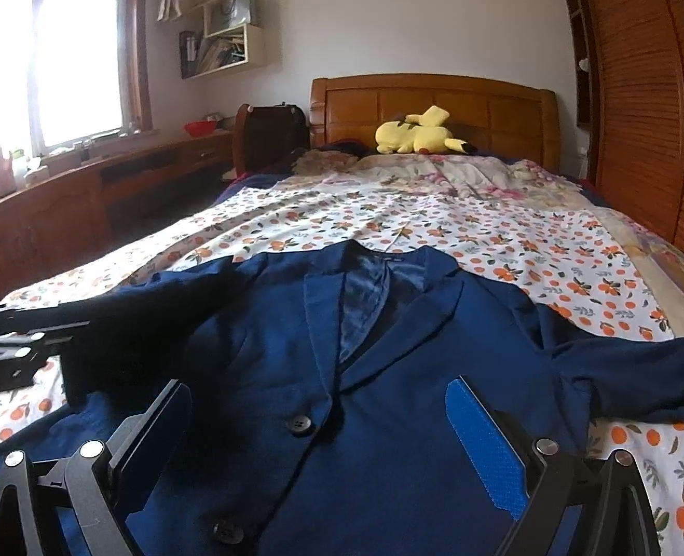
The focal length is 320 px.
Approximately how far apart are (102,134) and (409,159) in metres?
1.695

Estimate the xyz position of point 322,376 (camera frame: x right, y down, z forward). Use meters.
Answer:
(-0.017, 0.089, 0.279)

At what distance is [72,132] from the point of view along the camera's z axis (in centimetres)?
114.0

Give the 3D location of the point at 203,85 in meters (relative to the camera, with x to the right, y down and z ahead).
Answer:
(-0.997, -1.452, 1.895)

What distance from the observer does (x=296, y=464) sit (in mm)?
187

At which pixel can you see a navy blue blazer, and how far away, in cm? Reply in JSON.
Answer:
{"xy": [371, 379], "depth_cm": 28.5}

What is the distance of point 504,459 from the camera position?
0.068 metres

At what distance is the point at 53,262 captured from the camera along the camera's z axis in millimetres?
813

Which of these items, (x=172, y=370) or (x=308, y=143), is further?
(x=308, y=143)

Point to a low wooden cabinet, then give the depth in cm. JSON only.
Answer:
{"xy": [59, 208], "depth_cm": 81.4}

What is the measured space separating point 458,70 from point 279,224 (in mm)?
1572

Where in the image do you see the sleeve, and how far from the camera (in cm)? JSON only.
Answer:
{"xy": [148, 331], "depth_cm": 28.0}

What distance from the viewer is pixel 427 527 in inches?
5.48

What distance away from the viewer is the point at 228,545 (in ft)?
0.424

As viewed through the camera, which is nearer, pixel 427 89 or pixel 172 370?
pixel 172 370

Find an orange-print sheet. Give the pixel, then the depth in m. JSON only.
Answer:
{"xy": [501, 248], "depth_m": 0.563}

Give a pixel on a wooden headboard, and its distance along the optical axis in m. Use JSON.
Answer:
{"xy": [430, 98], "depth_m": 1.545}

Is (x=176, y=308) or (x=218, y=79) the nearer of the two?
(x=176, y=308)

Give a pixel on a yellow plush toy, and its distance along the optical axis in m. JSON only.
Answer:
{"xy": [418, 132], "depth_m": 1.482}

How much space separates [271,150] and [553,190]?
4.226 ft

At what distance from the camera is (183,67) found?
1.651 meters

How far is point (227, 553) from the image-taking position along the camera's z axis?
0.406 ft

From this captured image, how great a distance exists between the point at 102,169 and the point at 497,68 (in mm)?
2087
